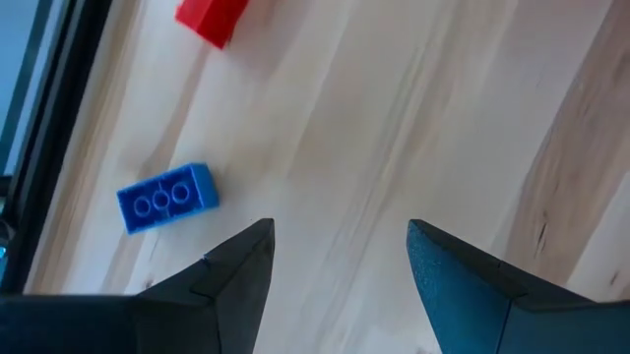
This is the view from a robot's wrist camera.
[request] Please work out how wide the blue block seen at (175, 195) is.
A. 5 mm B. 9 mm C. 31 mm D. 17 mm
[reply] C.
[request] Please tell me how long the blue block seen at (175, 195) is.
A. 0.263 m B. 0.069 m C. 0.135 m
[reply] B.
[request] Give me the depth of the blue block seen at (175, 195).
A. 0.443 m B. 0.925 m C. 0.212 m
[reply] C.
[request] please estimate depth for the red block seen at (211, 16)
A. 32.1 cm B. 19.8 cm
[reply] B.
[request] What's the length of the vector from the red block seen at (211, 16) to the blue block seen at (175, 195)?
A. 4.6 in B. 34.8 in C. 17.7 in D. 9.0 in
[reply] A.
